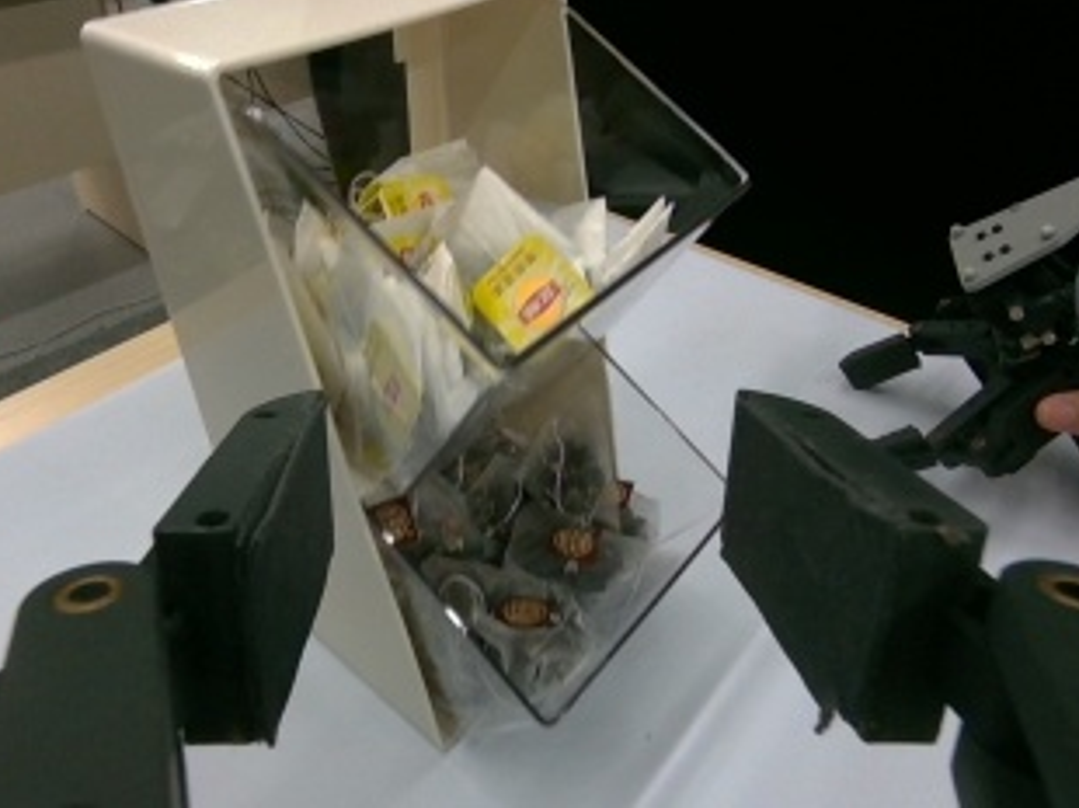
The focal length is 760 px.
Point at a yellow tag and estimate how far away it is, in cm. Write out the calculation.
Position in the image: (534, 290)
Edges: (492, 326), (567, 258)
Size in the image = sqrt((567 - 492)^2 + (326 - 258)^2) = 101 px
Physical size: about 2.9 cm
Distance from the camera = focal length * physical size / size in the image = 760 * 2.9 / 101 = 21.8 cm
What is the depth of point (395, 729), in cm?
30.9
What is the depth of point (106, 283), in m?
1.795
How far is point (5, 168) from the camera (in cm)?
143.1
